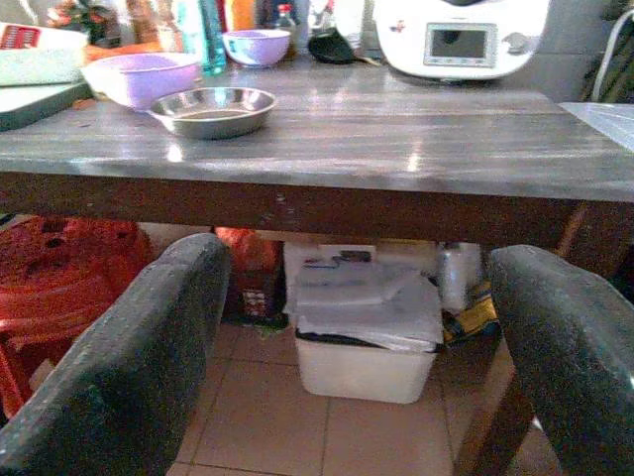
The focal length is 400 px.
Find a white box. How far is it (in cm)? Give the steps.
Location: (333, 369)
Edge pixels: (299, 365), (426, 379)
Size in the image = sqrt((426 - 299)**2 + (379 - 365)**2) = 128 px
Physical size ~ 29.2 cm
Distance = focal length * physical size / size in the image = 400 * 29.2 / 128 = 91.2 cm
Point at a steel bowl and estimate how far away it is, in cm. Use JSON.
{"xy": [194, 109], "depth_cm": 53.6}
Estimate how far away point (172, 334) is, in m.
0.07
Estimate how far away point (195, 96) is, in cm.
54.3
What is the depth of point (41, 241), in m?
0.76
